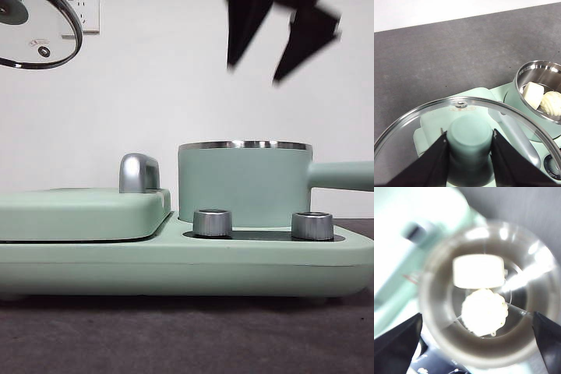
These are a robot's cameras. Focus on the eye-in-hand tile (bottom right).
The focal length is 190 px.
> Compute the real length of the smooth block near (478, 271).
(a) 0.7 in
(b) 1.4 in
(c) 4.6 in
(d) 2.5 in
(d) 2.5 in
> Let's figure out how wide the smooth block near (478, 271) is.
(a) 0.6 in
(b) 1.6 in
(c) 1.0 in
(b) 1.6 in
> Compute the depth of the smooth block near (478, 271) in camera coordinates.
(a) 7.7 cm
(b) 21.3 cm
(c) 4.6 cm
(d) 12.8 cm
(b) 21.3 cm
